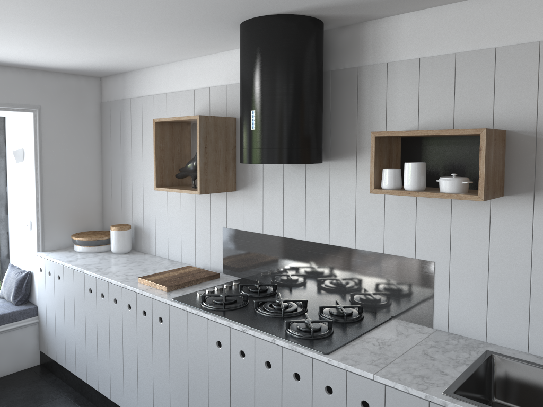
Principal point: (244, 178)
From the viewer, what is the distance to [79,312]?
3171mm

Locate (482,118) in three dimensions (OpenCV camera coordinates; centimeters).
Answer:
(96, -24, 189)

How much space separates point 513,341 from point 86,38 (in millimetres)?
2497

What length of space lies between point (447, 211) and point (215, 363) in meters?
1.27

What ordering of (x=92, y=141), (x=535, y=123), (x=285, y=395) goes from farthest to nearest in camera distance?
1. (x=92, y=141)
2. (x=285, y=395)
3. (x=535, y=123)

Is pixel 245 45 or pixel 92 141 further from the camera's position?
pixel 92 141

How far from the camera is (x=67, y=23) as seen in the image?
2.25 meters

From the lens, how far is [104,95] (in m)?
3.93

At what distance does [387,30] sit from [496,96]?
582mm

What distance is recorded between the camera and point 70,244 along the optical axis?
12.5ft

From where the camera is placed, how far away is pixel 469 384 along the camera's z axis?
1.62m

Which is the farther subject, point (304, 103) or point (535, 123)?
point (304, 103)

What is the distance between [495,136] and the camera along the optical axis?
1739 mm

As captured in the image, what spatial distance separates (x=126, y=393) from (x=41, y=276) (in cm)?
128

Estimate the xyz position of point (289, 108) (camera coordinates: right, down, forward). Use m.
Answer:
(0.20, -0.32, 2.14)

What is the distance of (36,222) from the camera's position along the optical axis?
11.9 feet

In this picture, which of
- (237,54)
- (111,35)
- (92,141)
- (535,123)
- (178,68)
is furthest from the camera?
(92,141)

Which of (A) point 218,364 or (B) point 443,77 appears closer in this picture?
(B) point 443,77

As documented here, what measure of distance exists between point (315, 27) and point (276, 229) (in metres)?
1.12

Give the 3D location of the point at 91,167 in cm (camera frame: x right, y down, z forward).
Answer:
(-128, -9, 393)

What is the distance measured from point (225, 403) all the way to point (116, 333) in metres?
0.96

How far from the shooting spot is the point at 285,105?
214 centimetres

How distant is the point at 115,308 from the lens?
2839 millimetres
